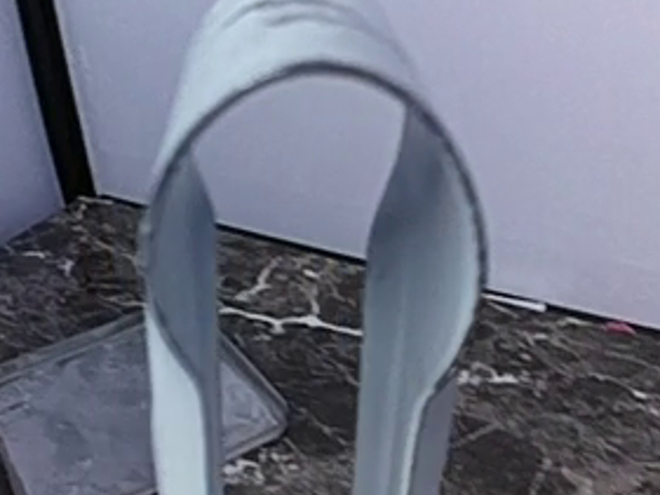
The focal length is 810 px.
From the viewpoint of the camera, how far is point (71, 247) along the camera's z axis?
2.506 feet

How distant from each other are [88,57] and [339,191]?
32.0 centimetres

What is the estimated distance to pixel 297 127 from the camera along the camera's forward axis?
27.32 inches

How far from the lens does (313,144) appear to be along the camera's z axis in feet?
2.27

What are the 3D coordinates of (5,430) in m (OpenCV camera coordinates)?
(-0.227, 0.132, 0.527)

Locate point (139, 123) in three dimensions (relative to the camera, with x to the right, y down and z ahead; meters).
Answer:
(-0.196, -0.128, 0.808)

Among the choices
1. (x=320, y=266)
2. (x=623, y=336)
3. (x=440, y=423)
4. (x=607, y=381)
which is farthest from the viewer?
(x=320, y=266)

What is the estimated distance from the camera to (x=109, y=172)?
0.87 meters

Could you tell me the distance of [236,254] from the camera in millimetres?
726

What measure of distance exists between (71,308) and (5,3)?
348 mm

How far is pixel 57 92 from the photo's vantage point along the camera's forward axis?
32.89 inches

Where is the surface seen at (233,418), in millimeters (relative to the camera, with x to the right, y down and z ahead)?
(-64, 115, 531)

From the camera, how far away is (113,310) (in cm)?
66.1

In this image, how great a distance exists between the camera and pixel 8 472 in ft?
1.59

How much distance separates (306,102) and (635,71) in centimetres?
27.9

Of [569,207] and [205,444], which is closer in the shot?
[205,444]

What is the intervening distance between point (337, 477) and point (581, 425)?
0.16 m

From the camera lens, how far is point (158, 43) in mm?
739

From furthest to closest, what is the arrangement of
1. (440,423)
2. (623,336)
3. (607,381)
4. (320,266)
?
(320,266) > (623,336) > (607,381) > (440,423)

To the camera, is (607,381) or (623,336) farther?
(623,336)

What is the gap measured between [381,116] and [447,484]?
305mm

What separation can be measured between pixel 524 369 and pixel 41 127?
59.1cm

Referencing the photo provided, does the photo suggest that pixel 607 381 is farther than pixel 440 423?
Yes
